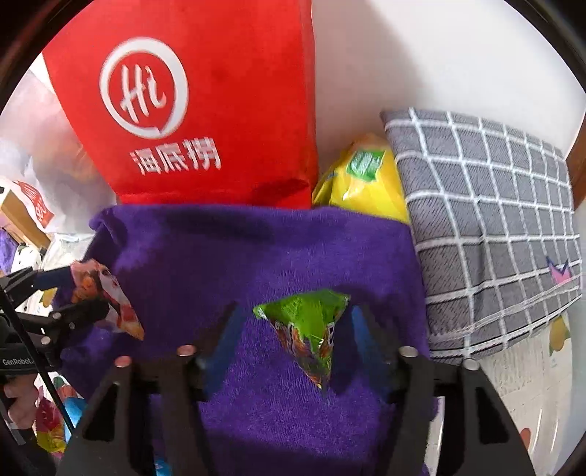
The distance between the camera and the spot at pixel x=471, y=351 comes out to 0.114 metres.
Relative to the camera, the spot at pixel x=478, y=297 sits at a depth of 0.126 metres.
distance from the spot at pixel x=333, y=281 to the spot at pixel x=136, y=266 is roughly 0.203 metres
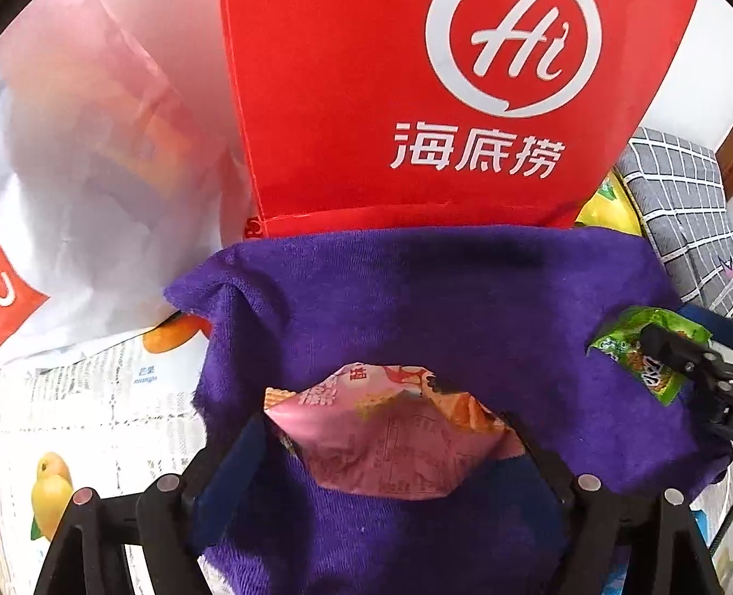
The distance between the camera and the spot at pixel x=476, y=317 comes out to 0.193 metres.
Relative to the camera, the spot at pixel x=141, y=116 sits at a depth of 0.105 metres.
distance from the spot at pixel x=523, y=480 to the spot at pixel x=141, y=116 is roughly 0.198 metres
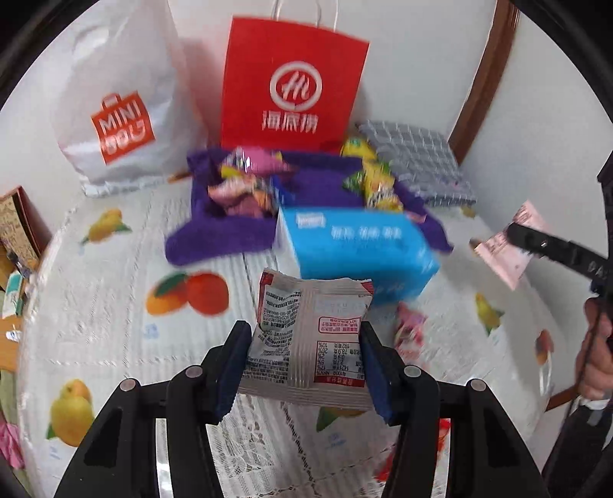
The distance between the camera and the spot at pixel x=397, y=359 comes out to 0.080 metres.
Relative to the camera, the spot at pixel x=165, y=259 sits at a depth of 0.221 metres.
distance from the spot at pixel x=120, y=146 to the spot at pixel x=388, y=243 is roughly 0.374 metres
